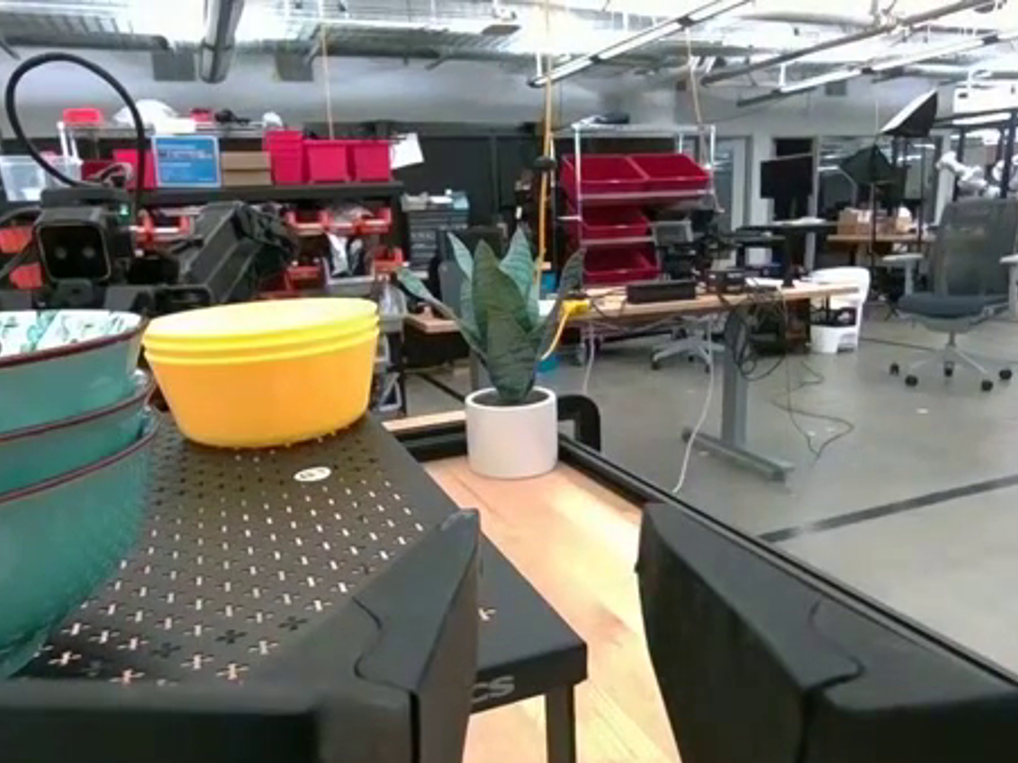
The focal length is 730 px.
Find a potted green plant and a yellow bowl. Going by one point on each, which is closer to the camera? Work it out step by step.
Potted green plant: at (511, 409), depth ≈ 72.5 cm
Yellow bowl: at (276, 398), depth ≈ 34.3 cm
Depths: 34.3 < 72.5
Closer to the camera: yellow bowl
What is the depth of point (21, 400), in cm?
14.4
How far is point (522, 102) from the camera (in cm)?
577.8
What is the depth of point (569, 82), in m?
5.751
